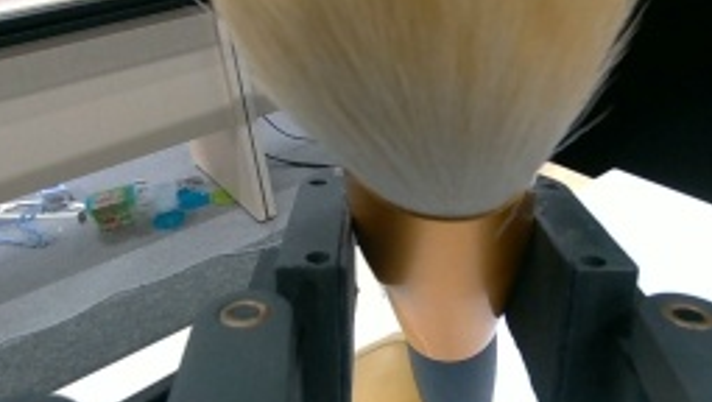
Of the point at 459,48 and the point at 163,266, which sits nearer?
the point at 459,48

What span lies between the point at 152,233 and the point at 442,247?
6.233 feet

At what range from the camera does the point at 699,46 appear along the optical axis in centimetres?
87.4

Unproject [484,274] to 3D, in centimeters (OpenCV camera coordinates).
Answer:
(1.9, 1.1, 8.8)

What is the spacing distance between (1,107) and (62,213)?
2.511ft

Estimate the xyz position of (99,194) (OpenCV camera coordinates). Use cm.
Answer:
(-82.3, -2.4, 197.8)

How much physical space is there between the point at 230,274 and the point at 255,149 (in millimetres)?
356

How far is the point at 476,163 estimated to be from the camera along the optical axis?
0.235 feet

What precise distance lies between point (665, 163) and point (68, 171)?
4.278 feet

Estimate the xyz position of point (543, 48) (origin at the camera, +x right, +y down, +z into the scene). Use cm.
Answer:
(1.9, -1.6, 6.2)

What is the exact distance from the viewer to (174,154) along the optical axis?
2.272 m

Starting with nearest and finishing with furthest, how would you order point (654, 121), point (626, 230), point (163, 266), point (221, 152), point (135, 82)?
1. point (626, 230)
2. point (654, 121)
3. point (135, 82)
4. point (163, 266)
5. point (221, 152)

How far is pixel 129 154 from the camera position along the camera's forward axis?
1.548 meters

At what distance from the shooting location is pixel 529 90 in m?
0.065

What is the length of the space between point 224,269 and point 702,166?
3.924ft

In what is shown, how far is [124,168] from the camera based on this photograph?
219.4cm

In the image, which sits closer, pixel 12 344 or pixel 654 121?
pixel 654 121

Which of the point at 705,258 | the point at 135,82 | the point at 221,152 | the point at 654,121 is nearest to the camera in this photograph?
the point at 705,258

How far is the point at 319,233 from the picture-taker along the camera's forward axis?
0.086 m

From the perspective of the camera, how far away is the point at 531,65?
6.2 centimetres

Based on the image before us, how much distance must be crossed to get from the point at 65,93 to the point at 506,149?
150.5cm

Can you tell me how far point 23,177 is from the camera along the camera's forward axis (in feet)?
4.680

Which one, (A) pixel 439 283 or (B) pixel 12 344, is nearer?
(A) pixel 439 283
